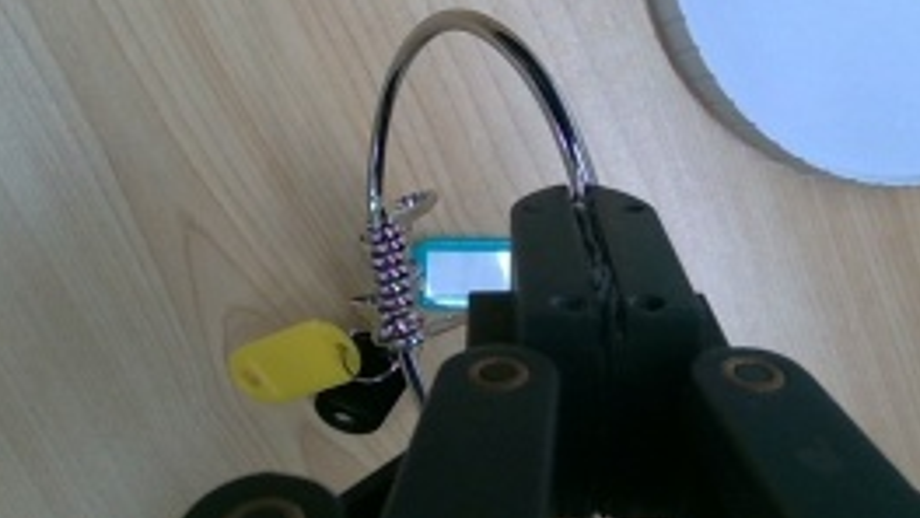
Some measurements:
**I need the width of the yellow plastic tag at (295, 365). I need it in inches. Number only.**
0.9

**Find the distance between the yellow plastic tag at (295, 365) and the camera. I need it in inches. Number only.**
8.5

